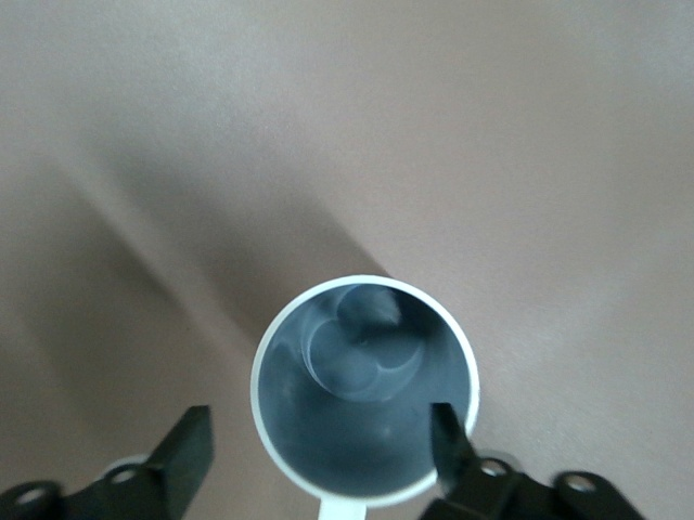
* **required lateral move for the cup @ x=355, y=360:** right
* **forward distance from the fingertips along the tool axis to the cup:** 7 centimetres
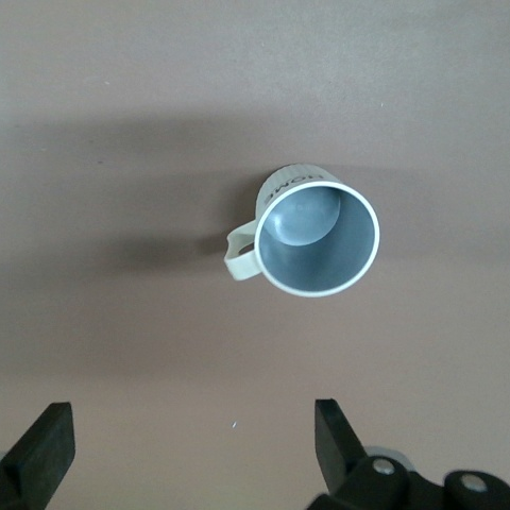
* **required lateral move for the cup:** right
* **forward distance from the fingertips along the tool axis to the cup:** 22 centimetres
